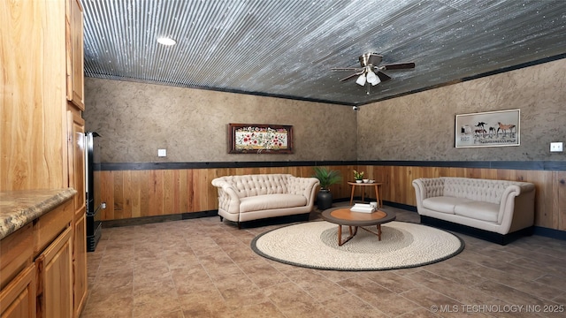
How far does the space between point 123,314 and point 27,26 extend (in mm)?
1996

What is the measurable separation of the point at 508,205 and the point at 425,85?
2803mm

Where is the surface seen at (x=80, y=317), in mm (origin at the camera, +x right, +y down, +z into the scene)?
(-1459, 1146, 2076)

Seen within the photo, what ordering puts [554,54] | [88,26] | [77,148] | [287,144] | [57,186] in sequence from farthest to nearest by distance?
[287,144], [554,54], [88,26], [77,148], [57,186]

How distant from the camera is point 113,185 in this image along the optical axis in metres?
4.79

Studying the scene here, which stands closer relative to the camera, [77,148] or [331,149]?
[77,148]

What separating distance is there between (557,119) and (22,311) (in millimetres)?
5665

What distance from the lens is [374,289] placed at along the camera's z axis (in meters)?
2.48

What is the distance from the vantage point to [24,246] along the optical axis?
1.05m

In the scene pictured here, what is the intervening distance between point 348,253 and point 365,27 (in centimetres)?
251

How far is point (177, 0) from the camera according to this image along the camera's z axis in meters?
2.57

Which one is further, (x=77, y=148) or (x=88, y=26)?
(x=88, y=26)

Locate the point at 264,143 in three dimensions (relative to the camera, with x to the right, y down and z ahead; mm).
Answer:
(-386, -329, 6117)

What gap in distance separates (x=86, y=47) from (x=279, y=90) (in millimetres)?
3329

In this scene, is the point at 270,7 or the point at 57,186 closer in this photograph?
the point at 57,186

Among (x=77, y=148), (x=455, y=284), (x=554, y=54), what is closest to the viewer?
(x=77, y=148)

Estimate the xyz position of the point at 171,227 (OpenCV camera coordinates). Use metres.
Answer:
(-1.84, 1.12, 4.72)

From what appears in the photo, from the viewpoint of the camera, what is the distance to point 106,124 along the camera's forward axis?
4.77m

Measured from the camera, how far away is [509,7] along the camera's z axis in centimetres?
269

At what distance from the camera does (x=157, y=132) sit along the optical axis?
512 centimetres

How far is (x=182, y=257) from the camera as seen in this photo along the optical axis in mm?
3303

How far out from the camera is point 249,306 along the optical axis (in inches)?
87.0

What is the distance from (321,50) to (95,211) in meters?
3.73
